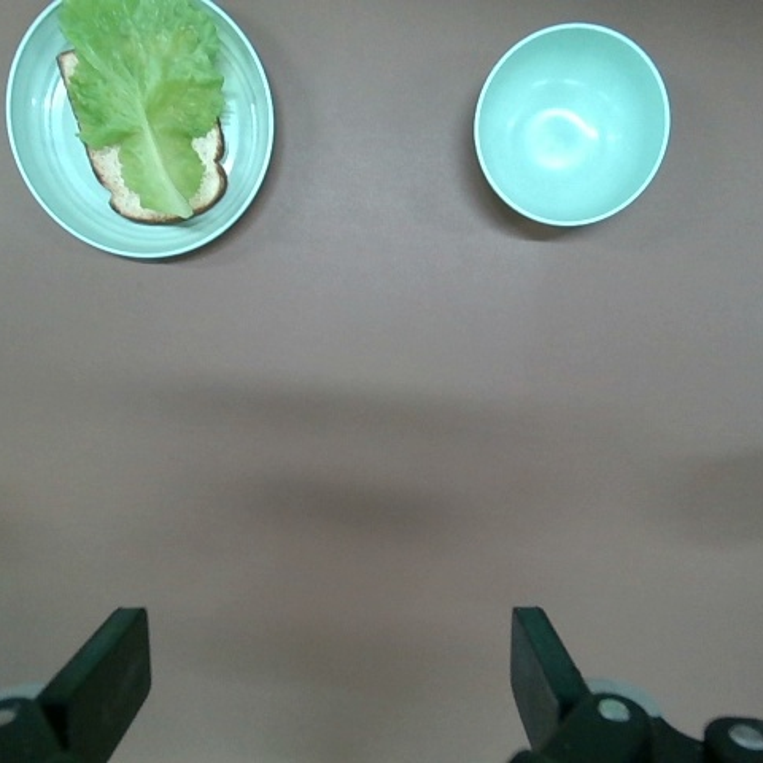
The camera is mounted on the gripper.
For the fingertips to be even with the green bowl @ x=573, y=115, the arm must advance 32.1 cm.
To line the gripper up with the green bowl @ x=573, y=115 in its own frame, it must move 24.1 cm up.
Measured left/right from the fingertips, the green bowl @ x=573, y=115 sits 16.3 cm to the right.
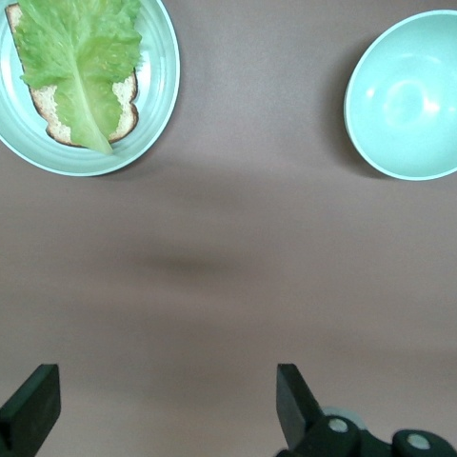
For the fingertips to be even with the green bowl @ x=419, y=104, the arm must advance 19.8 cm.
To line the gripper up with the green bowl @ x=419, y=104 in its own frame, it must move 16.7 cm up.
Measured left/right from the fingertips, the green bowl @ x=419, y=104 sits 22.5 cm to the right.
